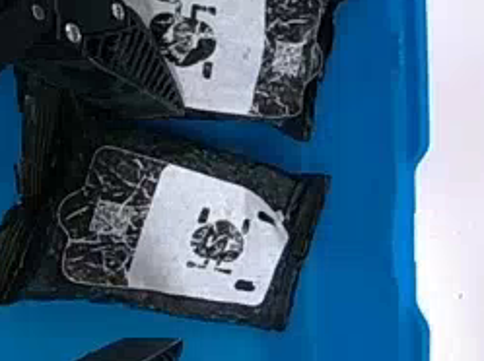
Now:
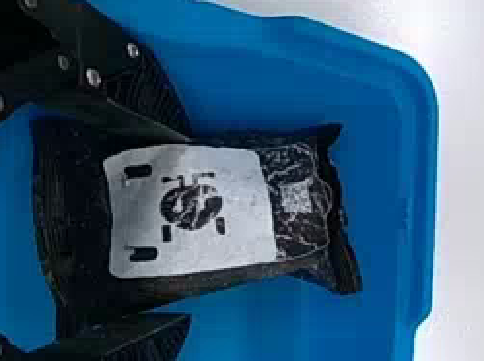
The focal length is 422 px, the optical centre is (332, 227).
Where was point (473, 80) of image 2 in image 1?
out of view
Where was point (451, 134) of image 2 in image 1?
out of view
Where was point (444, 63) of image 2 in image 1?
out of view
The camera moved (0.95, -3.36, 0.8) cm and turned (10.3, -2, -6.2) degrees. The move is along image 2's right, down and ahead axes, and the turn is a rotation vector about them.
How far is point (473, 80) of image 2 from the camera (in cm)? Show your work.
Match in image 1: out of view, so can't triangulate
Depth ~ 30.8 cm
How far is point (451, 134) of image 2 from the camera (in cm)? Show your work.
Match in image 1: out of view, so can't triangulate
Depth ~ 29.8 cm
